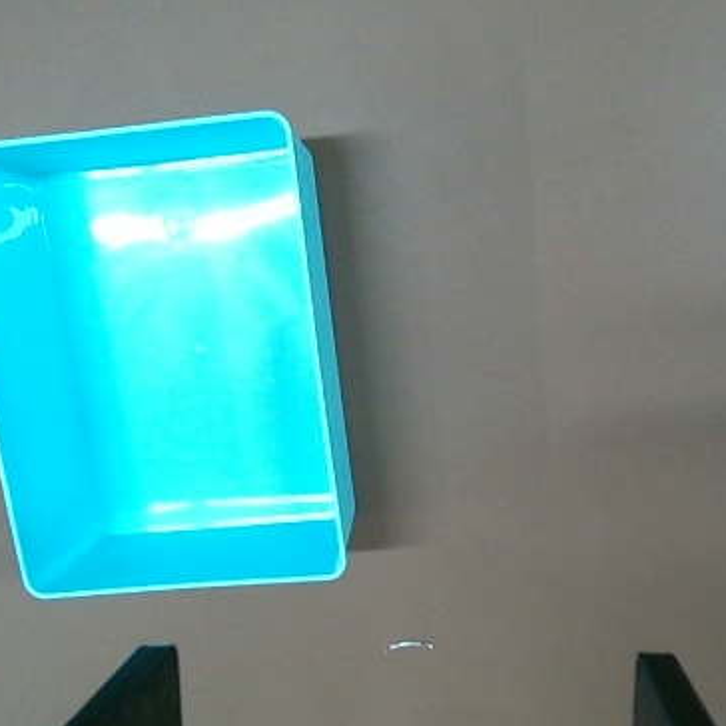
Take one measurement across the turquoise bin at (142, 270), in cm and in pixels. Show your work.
Actual size ≈ 32.3 cm
Opposite edges: (119, 129), (175, 586)
Size in the image = √((175 - 119)² + (586 - 129)²) = 460 px
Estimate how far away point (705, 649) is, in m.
0.662
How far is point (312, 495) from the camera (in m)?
0.648
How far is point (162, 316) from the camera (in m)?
0.623
